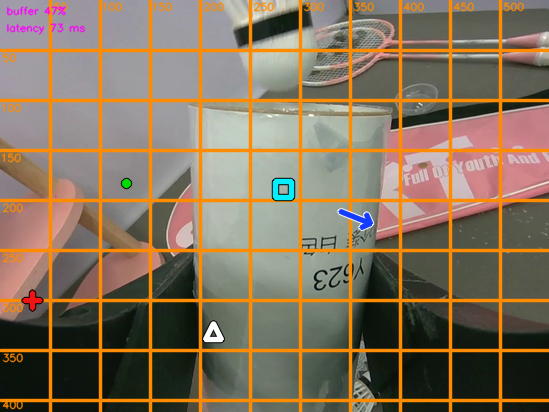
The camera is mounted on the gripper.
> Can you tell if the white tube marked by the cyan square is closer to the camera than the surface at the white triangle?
yes
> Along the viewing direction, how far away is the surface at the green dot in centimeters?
About 67.1 cm.
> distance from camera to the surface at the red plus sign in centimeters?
Estimated at 61.0 cm.
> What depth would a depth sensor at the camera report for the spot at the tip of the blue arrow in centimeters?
Estimated at 9.5 cm.
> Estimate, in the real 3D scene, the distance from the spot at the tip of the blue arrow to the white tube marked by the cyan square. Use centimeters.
Somewhere around 3.1 cm.
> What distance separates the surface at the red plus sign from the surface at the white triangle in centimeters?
approx 68.2 cm
